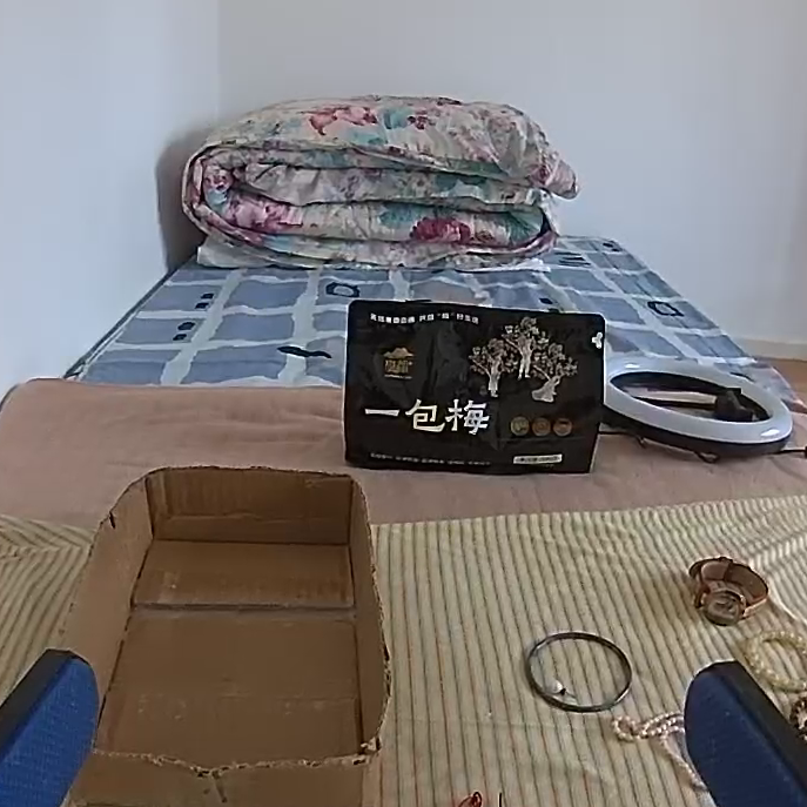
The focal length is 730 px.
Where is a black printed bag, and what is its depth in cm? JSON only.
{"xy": [475, 399], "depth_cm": 65.1}
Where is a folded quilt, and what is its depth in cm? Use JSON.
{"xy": [381, 182], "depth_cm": 130.1}
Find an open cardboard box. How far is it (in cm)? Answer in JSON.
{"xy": [240, 646], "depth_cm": 45.1}
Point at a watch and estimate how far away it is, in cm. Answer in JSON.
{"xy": [727, 590], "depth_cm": 48.1}
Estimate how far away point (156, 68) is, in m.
1.155
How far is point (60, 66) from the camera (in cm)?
77.6
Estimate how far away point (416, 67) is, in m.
1.610
